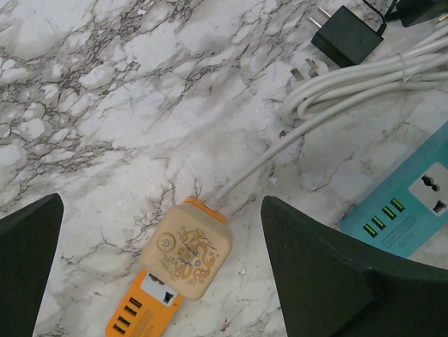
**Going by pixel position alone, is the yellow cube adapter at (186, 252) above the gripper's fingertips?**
No.

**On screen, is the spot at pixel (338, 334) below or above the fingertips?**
In the 2D image, the spot at pixel (338, 334) is below the fingertips.

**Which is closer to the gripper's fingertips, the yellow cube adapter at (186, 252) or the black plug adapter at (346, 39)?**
That would be the yellow cube adapter.

